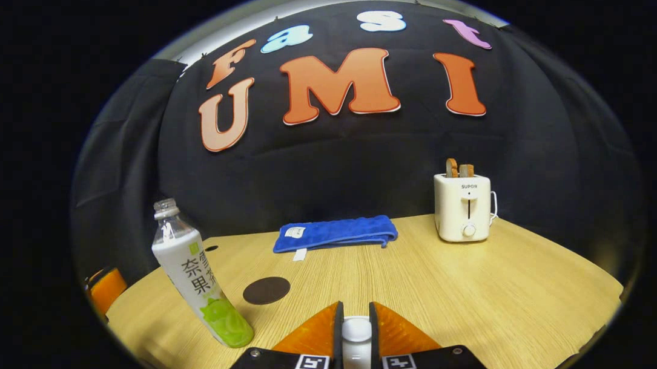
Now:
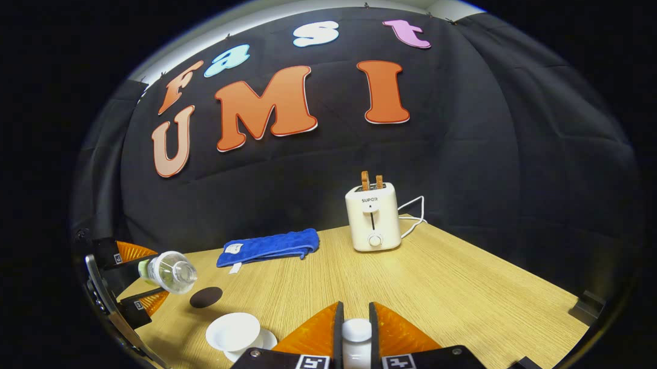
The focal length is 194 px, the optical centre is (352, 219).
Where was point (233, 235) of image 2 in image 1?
[290, 218]
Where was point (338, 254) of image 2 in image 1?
[421, 244]
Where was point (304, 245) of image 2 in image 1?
[384, 232]
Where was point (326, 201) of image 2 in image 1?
[400, 187]
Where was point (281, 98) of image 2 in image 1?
[360, 76]
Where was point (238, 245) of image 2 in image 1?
[300, 229]
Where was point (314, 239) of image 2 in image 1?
[392, 227]
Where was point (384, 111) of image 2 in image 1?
[464, 102]
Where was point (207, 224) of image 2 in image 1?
[261, 204]
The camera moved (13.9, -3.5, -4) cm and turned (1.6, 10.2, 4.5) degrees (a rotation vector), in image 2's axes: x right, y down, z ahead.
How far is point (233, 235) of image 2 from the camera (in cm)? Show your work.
In image 1: (290, 218)
Lens distortion: too large to triangulate
Estimated depth: about 66.6 cm
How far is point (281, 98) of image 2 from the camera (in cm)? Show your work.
In image 1: (360, 76)
Lens distortion: too large to triangulate
Estimated depth: about 51.4 cm
